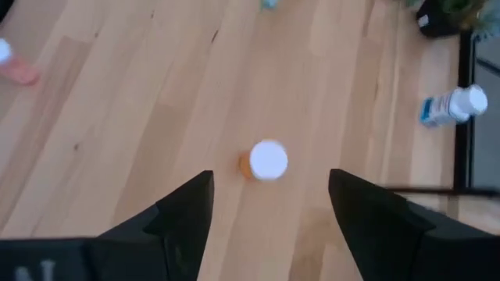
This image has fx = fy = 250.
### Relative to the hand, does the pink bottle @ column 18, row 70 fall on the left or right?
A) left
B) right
A

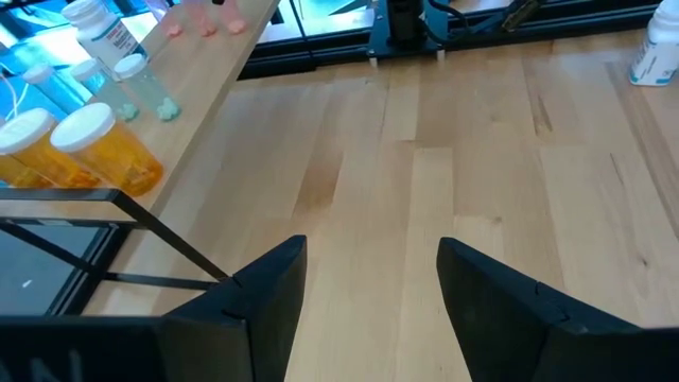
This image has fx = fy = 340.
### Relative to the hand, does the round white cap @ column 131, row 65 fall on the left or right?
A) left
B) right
A

